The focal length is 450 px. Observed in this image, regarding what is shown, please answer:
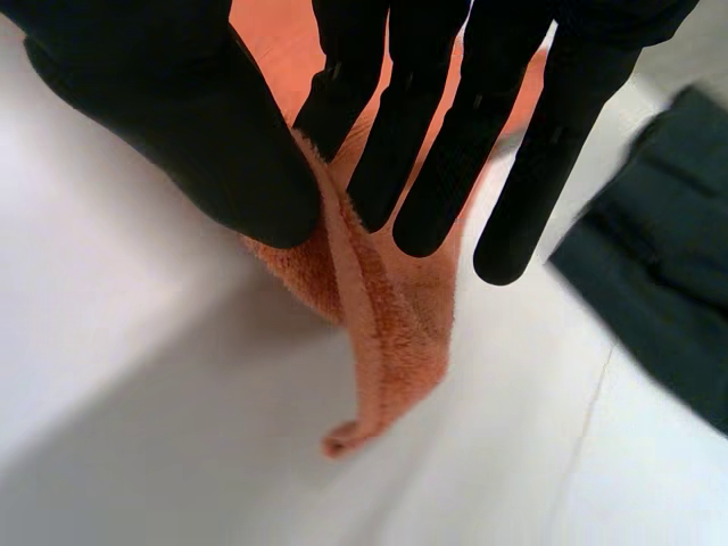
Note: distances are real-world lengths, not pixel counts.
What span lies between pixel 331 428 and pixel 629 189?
0.777 ft

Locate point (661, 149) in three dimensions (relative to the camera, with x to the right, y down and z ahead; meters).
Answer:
(0.205, -0.082, 0.302)

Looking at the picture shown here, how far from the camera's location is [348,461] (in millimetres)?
184

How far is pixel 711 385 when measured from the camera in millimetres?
254

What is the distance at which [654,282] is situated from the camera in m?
0.273

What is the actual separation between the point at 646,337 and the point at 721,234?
0.081 meters

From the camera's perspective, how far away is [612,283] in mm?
271

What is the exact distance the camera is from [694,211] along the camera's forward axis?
27.7 cm

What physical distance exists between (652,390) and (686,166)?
0.498ft

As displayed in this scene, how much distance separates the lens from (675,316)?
10.42 inches

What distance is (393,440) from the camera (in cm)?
19.3

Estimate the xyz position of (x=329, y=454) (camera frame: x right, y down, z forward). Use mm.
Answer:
(-12, 75, 181)

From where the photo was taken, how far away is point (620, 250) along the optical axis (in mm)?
281

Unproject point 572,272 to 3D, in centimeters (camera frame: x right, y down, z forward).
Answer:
(13.1, 0.2, 27.4)

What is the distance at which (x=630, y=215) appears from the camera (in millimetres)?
277

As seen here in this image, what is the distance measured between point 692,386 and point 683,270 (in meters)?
0.068

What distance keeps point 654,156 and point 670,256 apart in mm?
74
